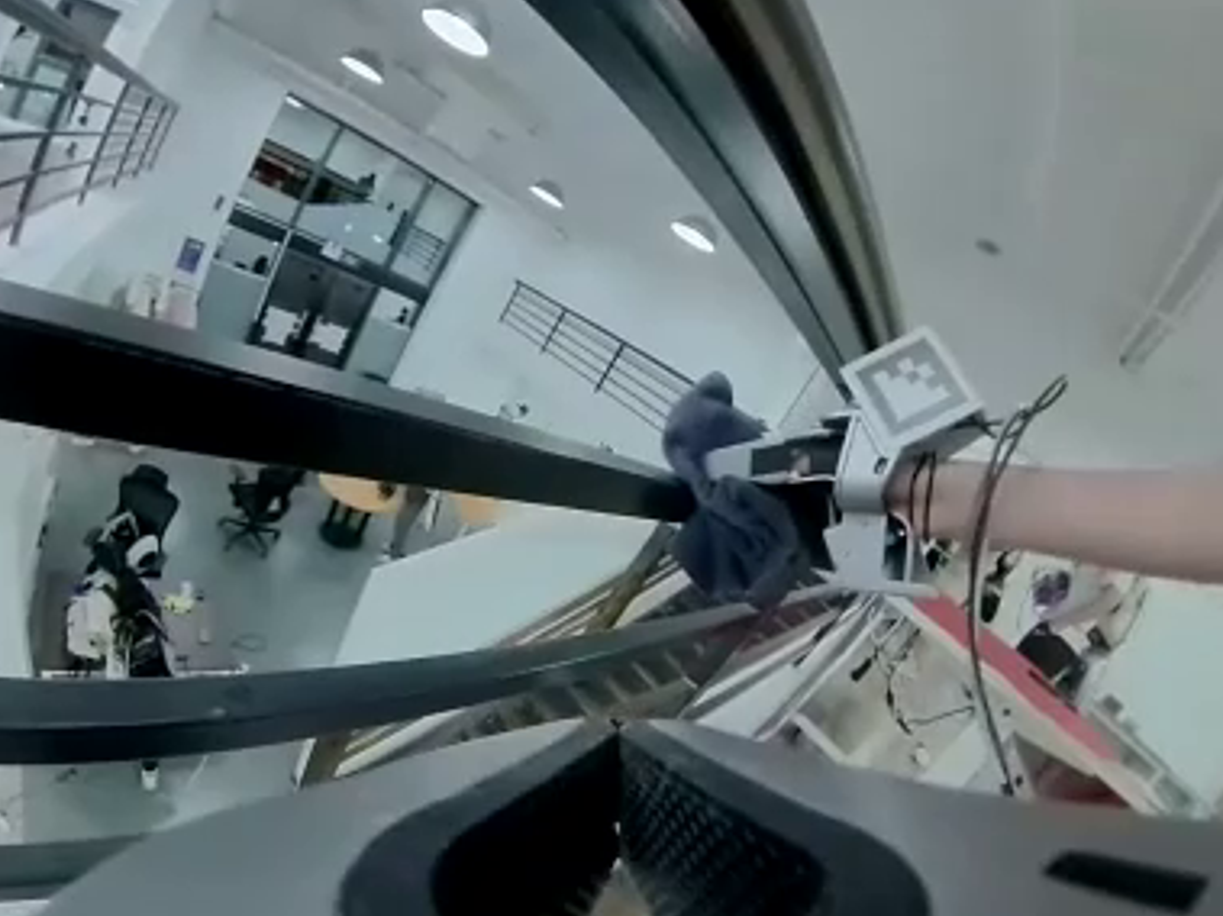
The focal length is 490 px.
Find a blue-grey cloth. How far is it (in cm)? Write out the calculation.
Location: (743, 553)
Endpoints: (685, 394), (759, 604)
Apparent size = √((759 − 685)² + (604 − 394)²) = 223 px
Actual size ≈ 17.3 cm
Depth = focal length × actual size / apparent size = 490 × 17.3 / 223 = 38.0 cm
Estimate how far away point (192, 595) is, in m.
2.83
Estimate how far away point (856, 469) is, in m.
0.28
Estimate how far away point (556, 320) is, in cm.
842.0
